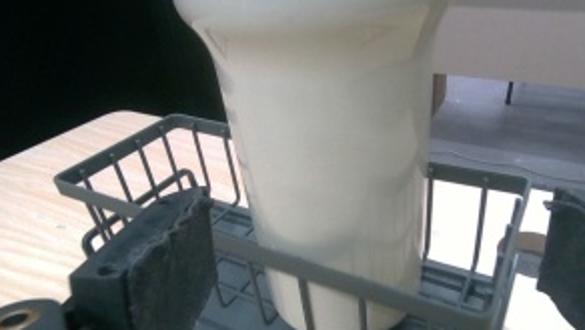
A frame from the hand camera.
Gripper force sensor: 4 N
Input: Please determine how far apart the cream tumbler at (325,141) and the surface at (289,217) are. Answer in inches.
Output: 1.4 inches
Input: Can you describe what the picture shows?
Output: A tall cream-coloured container stands in a grey wire basket by a light wood-grain surface, with dark gripper fingers at either side of the view.
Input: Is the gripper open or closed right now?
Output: Open
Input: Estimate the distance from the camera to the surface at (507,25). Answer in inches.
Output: Depth: 52.9 inches.
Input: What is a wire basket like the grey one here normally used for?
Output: Holding or storing things
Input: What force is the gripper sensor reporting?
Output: 4 N
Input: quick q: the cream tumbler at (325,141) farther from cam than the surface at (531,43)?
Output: no
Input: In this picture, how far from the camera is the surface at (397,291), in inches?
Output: That's 5.6 inches.
